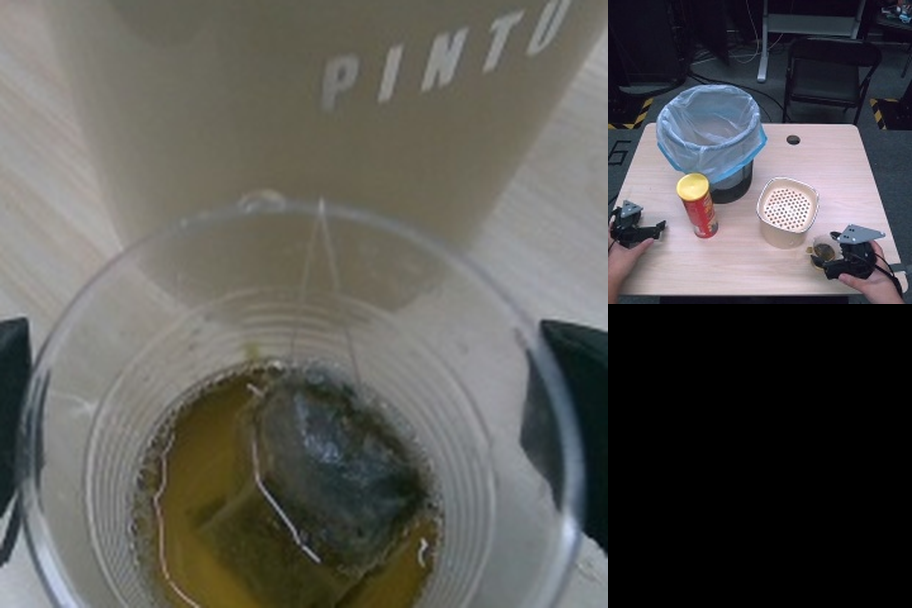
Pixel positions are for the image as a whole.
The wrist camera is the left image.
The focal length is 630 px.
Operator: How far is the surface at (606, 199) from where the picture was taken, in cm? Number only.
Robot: 23.3
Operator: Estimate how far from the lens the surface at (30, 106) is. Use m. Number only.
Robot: 0.245
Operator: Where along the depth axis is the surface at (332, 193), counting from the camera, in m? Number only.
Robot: 0.140
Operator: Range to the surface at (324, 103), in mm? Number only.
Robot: 117
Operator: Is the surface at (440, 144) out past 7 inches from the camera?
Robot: no
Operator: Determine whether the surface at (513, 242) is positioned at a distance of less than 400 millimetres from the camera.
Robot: yes
